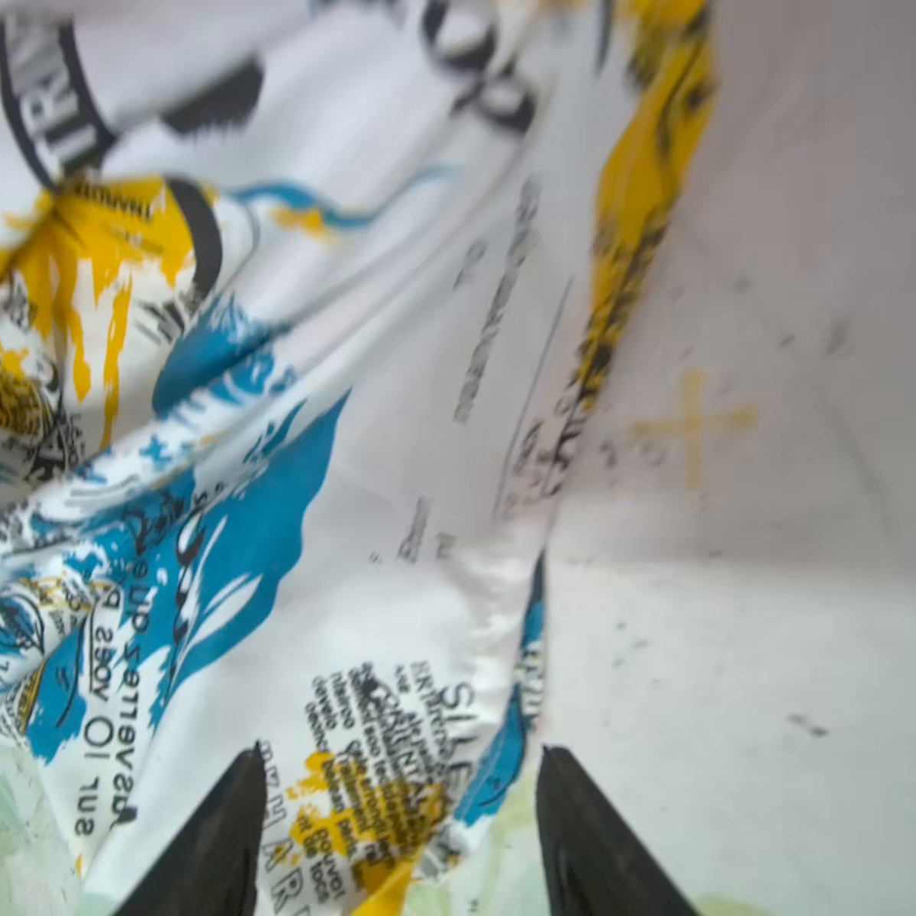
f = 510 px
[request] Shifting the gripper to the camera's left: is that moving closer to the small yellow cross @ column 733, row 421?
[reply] no
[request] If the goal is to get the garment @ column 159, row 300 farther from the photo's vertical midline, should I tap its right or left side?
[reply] right
